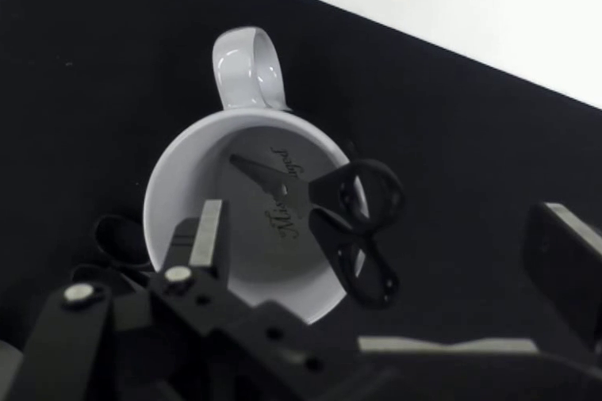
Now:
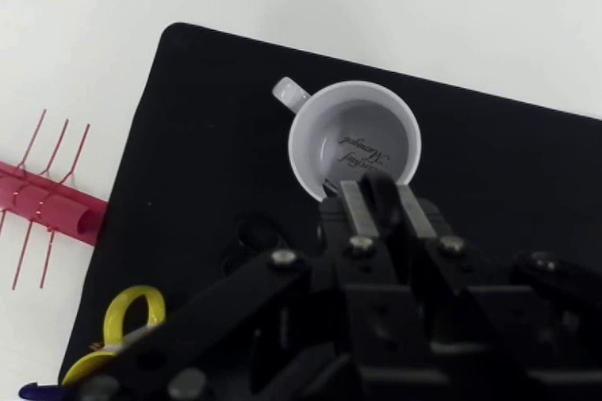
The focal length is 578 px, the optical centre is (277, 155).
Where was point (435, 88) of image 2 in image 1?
[410, 46]
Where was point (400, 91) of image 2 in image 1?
[357, 46]
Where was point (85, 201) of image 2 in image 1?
out of view
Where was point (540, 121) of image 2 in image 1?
[563, 120]
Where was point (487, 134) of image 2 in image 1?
[479, 129]
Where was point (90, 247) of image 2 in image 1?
out of view
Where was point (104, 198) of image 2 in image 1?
out of view
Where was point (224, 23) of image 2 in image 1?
out of view
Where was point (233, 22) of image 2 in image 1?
out of view
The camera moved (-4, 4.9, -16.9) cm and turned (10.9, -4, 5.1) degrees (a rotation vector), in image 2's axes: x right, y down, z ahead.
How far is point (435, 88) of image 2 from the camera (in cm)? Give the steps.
In image 1: (410, 46)
Lens distortion: small
Without the rotation = (410, 46) rotated by (-10.9, 4, -5.1) degrees = (445, 143)
Shift in y = 143 - 88 = 55 px
Pixels from centre = 143 - 155 = -12 px
Depth = (focal length · move down - pixels from centre · move ahead) / shift = (578 · 4.9 - (-12) · (-16.9)) / 55 = (2832.2 - 202.8) / 55 = 2629.4 / 55 = 47.8 cm
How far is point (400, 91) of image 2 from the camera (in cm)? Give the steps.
In image 1: (357, 46)
Lens distortion: small
Without the rotation = (357, 46) rotated by (-10.9, 4, -5.1) degrees = (392, 148)
Shift in y = 148 - 91 = 57 px
Pixels from centre = 148 - 155 = -7 px
Depth = (focal length · move down - pixels from centre · move ahead) / shift = (578 · 4.9 - (-7) · (-16.9)) / 57 = (2832.2 - 118.3) / 57 = 2713.9 / 57 = 47.6 cm
